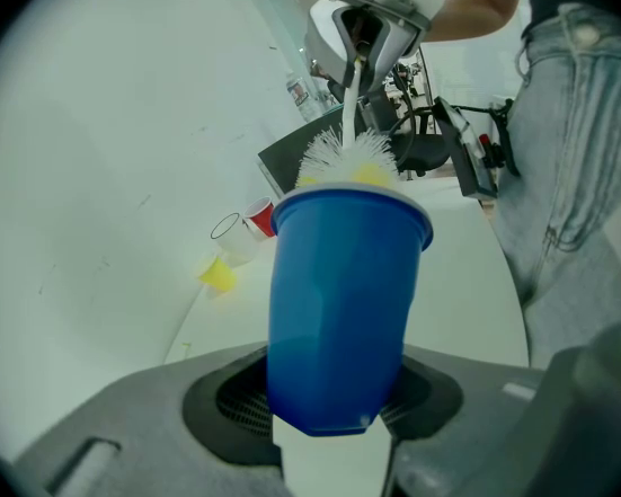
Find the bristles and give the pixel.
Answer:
[342,156]

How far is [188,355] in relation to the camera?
0.882ft

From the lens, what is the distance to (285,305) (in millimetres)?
69

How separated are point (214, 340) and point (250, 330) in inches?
3.58

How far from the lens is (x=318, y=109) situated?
0.53m

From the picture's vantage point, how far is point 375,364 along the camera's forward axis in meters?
0.06

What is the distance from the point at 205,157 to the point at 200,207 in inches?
6.31

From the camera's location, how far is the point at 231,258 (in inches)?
16.66

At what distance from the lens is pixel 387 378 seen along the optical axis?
60 mm

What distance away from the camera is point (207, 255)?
1.098 feet

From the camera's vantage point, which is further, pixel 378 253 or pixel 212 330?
pixel 212 330

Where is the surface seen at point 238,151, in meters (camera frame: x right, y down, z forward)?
(-0.259, -0.346, 0.547)

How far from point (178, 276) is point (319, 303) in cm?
45.6

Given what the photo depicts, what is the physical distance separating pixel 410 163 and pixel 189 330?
1.10m

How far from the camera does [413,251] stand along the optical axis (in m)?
0.07

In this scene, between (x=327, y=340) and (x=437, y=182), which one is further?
(x=437, y=182)

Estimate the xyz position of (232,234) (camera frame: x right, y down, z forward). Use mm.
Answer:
(-154, -28, 325)
